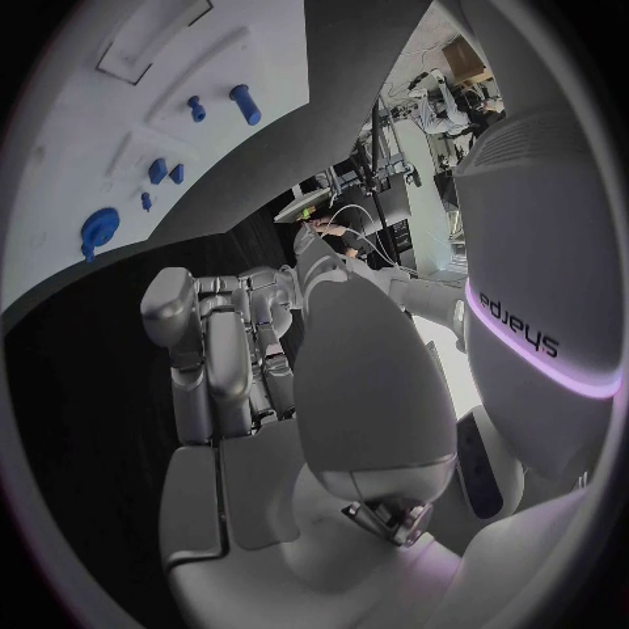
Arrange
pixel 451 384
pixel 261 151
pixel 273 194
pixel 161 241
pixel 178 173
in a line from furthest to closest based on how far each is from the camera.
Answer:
pixel 273 194 → pixel 451 384 → pixel 161 241 → pixel 261 151 → pixel 178 173

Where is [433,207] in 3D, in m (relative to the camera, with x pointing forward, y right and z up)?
(2.447, 2.142, 1.500)

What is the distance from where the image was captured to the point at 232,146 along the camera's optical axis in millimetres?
212

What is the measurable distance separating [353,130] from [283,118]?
0.808 feet

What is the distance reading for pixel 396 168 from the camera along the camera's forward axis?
4.196 feet

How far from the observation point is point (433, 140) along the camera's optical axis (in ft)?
6.301

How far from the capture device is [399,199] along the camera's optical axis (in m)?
1.324

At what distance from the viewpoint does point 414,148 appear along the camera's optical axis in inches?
83.80

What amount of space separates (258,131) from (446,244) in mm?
3671

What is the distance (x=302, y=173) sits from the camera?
541 mm

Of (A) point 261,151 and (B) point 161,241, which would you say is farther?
(B) point 161,241

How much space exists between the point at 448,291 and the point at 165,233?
73.2cm

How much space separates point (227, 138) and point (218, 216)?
34.6cm

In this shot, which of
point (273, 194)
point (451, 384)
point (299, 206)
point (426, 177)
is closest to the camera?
point (451, 384)

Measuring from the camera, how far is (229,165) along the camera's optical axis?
268mm

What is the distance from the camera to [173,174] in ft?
0.545

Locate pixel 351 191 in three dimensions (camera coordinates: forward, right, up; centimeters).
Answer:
(142.5, 36.9, 88.7)

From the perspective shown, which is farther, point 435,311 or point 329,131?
point 435,311

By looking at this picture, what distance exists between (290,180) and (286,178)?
0.042m

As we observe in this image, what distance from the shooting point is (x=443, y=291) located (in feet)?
1.287

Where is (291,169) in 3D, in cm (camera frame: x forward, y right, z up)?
(46.4, -5.9, 35.1)

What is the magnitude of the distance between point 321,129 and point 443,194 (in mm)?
3125

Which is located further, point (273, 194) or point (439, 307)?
point (273, 194)
